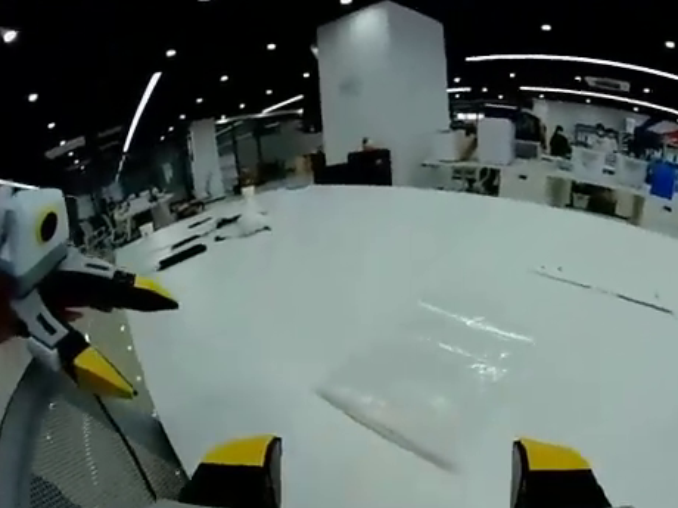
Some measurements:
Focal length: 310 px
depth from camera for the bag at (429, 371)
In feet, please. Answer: 1.0ft.
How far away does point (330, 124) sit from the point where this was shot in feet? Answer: 10.0ft.
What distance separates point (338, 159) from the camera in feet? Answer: 10.2ft.
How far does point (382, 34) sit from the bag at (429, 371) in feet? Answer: 9.6ft.
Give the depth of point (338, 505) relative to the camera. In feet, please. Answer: 0.6ft.
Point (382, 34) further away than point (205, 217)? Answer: Yes.
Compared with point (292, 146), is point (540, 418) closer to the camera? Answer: Yes.
